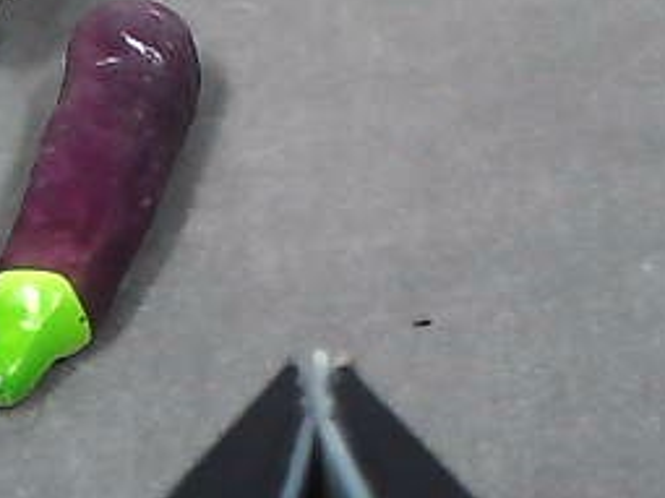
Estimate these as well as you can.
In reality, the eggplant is 1.4 inches wide.
